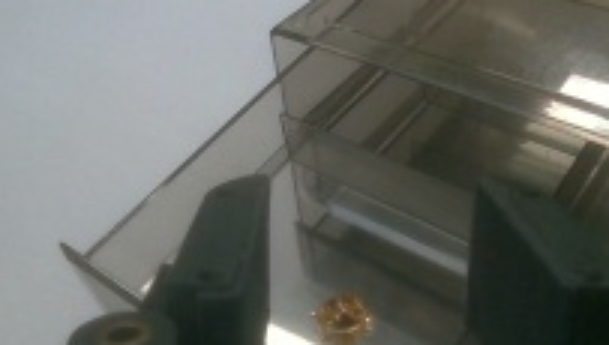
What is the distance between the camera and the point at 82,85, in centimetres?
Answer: 35.4
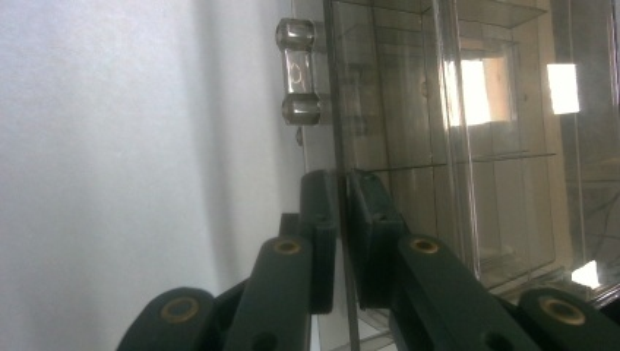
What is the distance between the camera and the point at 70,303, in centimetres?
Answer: 15.3
